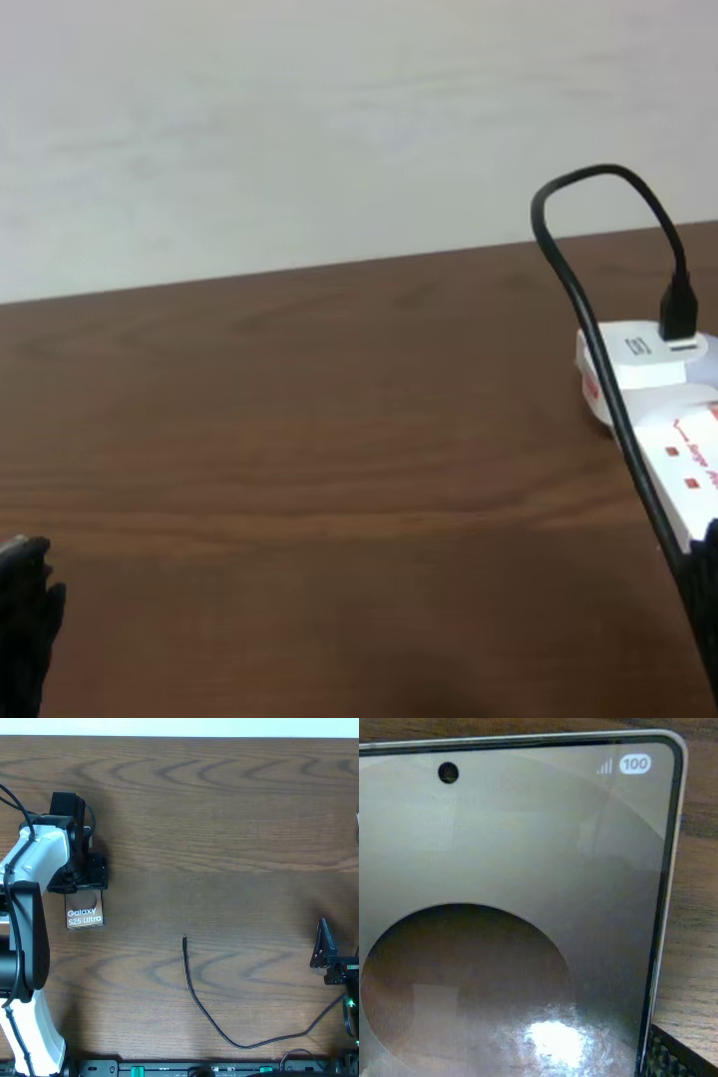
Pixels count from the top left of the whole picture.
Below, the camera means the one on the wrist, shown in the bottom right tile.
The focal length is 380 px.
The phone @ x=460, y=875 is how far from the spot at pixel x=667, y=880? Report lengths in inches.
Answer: roughly 1.6 in
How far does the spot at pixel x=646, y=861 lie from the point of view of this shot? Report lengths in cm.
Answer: roughly 7.7 cm
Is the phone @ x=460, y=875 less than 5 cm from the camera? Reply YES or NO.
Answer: NO
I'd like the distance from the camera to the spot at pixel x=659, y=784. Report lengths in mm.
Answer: roughly 72 mm
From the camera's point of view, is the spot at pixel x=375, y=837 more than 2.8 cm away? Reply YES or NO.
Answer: YES
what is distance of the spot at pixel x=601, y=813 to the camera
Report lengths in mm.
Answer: roughly 72 mm
